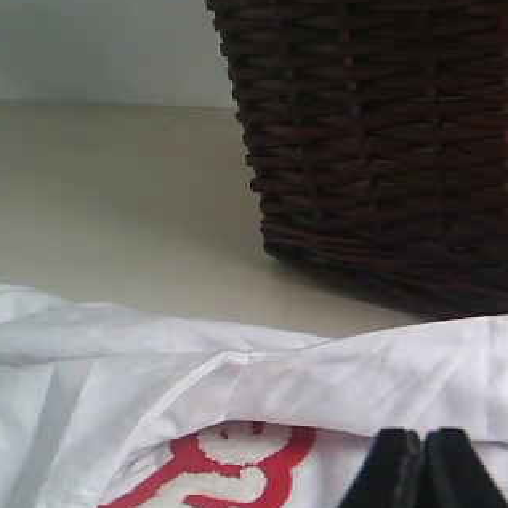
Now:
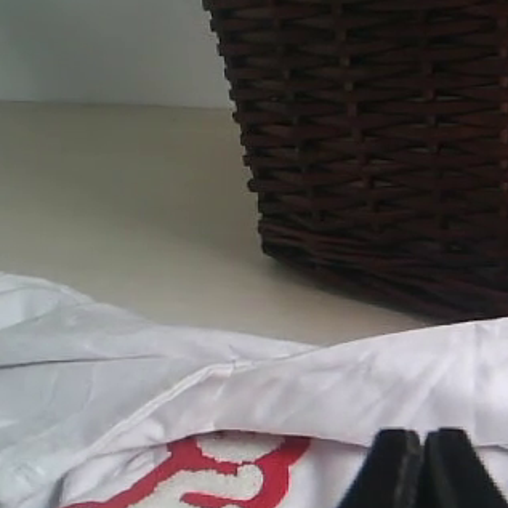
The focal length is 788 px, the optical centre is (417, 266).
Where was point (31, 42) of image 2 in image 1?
[33, 42]
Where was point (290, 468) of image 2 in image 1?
[293, 470]
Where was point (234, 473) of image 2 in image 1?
[237, 475]
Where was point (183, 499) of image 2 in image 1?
[186, 501]
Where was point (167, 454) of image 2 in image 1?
[169, 456]
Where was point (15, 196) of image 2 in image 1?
[17, 196]
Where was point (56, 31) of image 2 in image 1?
[59, 31]
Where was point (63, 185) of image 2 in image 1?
[65, 184]
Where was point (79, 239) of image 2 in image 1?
[81, 239]
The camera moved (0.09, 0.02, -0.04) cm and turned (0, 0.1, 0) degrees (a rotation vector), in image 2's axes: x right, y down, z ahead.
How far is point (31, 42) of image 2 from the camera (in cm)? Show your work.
Match in image 1: (33, 42)
Lens distortion: small
With the camera's turn undone = (33, 42) rotated by (0, -0.1, 0) degrees = (31, 42)
Disparity in x = 31 − 31 = 0 px, too small to triangulate
Estimated depth ≈ 79.5 cm
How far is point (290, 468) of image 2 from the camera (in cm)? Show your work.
Match in image 1: (293, 470)
Lens distortion: small
With the camera's turn undone = (293, 470) rotated by (0, -0.1, 0) degrees = (292, 470)
Disparity in x = 292 − 290 = 2 px, too small to triangulate
Estimated depth ≈ 33.4 cm
